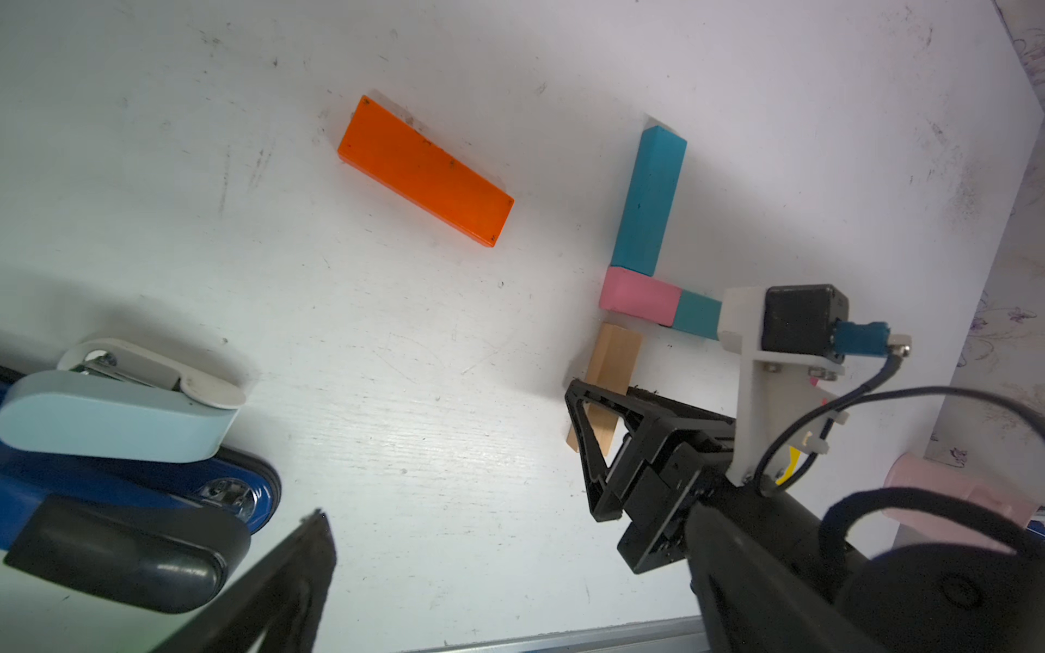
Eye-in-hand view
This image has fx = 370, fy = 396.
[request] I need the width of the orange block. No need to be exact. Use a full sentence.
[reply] The orange block measures 1 in across.
